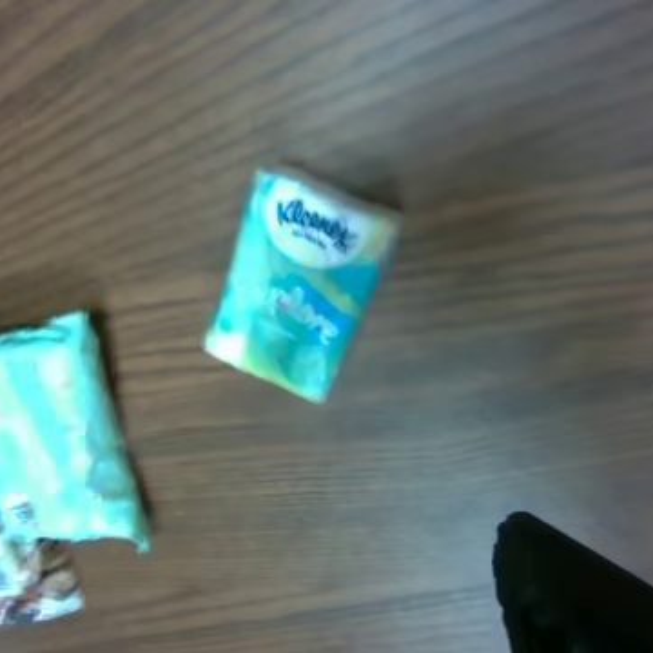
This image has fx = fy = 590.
Q: What is the lateral distance, with direction, from the gripper tips to the tissue pack, in millimetres? Answer in a sentence.
A: Measured left/right from the fingertips, the tissue pack sits 15 millimeters right.
Q: Is the gripper going to be short of the tissue pack even after moving 80 millimeters in the direction it points? True or false?
A: true
